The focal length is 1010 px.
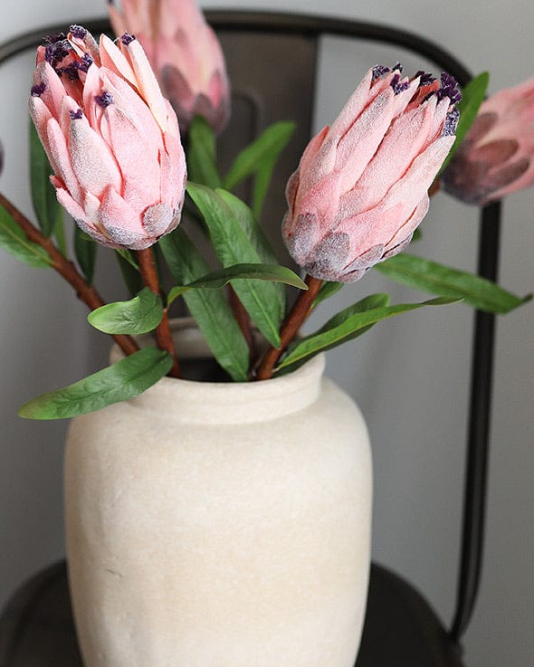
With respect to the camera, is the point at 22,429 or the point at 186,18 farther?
the point at 22,429

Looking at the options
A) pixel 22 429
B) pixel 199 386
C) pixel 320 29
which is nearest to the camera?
pixel 199 386

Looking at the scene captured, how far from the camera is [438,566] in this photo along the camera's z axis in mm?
989

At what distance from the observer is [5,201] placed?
0.60 m

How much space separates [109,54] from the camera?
1.45 feet

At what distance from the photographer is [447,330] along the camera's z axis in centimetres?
92

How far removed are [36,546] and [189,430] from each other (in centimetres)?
46

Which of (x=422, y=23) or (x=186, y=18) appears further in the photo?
(x=422, y=23)

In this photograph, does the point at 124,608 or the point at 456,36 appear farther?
the point at 456,36

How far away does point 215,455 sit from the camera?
1.90 ft

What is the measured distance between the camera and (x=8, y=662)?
0.75 m

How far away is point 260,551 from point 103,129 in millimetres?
270

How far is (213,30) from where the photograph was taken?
81cm

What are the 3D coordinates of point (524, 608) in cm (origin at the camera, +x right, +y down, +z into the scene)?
(24, 26, 96)

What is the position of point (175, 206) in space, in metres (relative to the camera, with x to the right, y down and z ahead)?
(-0.04, -0.06, 0.48)

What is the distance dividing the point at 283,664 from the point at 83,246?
29 centimetres

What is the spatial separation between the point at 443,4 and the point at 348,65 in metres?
0.09

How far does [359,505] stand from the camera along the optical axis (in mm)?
625

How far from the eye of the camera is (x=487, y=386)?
2.66ft

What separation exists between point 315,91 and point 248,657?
0.46 metres

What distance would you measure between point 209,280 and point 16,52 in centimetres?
37

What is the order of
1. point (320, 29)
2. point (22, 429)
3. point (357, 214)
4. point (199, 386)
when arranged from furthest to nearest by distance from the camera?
point (22, 429)
point (320, 29)
point (199, 386)
point (357, 214)

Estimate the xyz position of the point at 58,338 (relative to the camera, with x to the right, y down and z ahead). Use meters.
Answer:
(-0.19, 0.00, 0.92)
